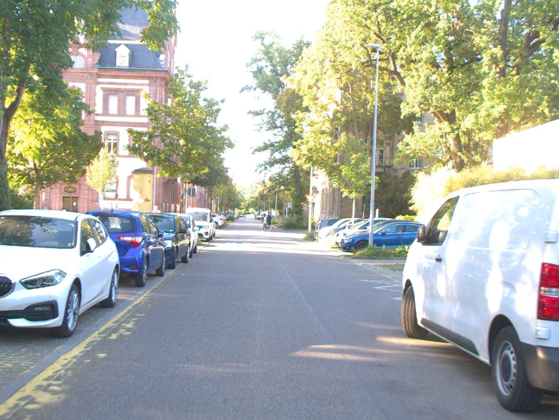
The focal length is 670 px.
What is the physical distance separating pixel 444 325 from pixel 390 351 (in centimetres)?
74

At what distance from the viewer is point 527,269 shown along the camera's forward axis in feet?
18.2

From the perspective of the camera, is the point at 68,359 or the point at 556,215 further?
the point at 68,359

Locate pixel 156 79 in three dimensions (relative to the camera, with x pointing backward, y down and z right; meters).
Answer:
(-69.42, -13.02, -12.93)

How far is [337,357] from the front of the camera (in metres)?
7.37

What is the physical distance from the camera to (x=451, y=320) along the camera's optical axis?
7.30 meters

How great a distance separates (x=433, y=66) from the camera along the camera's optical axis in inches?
1922

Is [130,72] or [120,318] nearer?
[120,318]

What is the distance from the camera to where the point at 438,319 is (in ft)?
25.7

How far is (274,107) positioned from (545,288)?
61.9 m

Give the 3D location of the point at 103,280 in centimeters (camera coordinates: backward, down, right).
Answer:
(-963, 98, -256)

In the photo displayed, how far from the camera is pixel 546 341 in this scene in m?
5.20

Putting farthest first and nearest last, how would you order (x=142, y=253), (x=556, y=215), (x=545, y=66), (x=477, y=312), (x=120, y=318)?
(x=545, y=66), (x=142, y=253), (x=120, y=318), (x=477, y=312), (x=556, y=215)

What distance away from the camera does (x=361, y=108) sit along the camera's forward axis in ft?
217

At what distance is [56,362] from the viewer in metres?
6.69

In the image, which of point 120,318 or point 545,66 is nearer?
point 120,318

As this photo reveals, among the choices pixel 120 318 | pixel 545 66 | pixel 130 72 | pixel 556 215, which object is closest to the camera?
pixel 556 215

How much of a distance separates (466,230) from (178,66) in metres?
28.5

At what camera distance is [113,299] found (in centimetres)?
1040

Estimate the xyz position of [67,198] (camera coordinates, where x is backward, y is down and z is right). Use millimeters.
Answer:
(-68786, -1203, -22264)

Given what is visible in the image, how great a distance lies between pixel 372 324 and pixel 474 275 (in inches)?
131

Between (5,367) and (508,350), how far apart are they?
15.3ft

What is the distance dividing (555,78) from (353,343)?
37118mm
